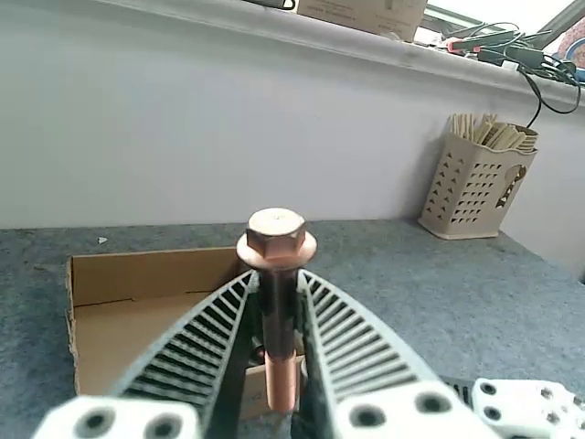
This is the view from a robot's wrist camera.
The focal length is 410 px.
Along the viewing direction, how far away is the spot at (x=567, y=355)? About 46.0 centimeters.
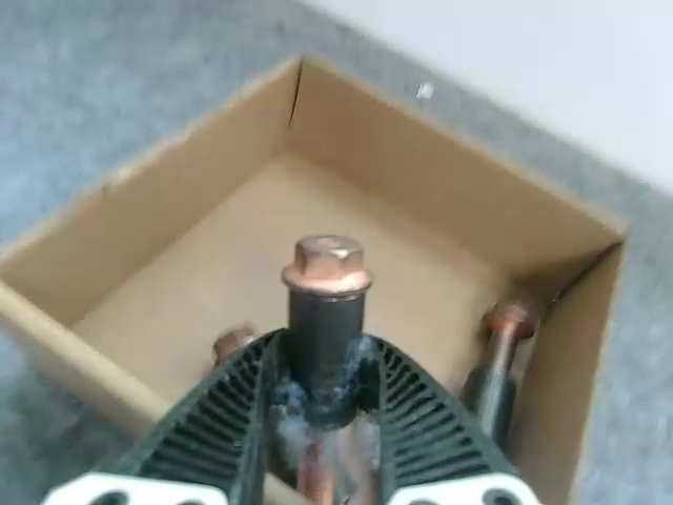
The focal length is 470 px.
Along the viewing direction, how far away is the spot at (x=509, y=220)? About 20.4 centimeters.
